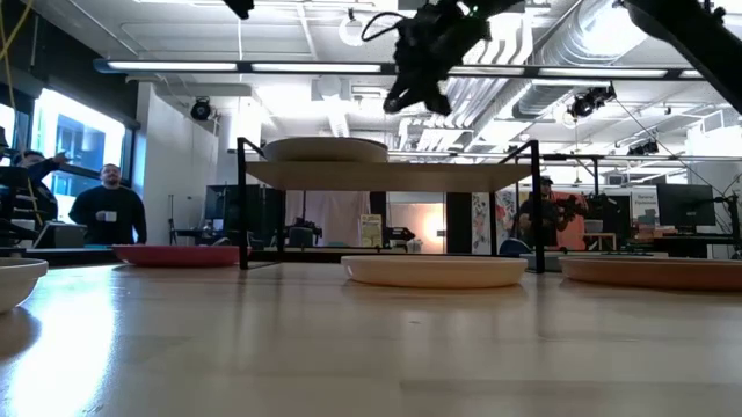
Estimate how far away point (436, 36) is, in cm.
64.8
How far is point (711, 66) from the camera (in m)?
0.430
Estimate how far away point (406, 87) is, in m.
0.612
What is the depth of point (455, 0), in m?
0.634
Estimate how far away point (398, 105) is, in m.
0.632
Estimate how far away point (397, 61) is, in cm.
68.9
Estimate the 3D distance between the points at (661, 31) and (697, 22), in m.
0.038
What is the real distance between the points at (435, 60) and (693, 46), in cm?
33.0
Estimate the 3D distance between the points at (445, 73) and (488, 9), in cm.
13.3
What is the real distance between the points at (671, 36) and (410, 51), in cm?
34.2
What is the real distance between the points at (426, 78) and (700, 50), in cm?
35.9
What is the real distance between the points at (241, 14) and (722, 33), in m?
0.582
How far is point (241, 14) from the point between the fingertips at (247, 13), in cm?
1.3
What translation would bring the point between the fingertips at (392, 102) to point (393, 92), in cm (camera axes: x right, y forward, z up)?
0.1, -1.0, 1.4
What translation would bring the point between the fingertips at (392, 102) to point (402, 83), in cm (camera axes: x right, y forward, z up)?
1.6, -1.6, 2.6
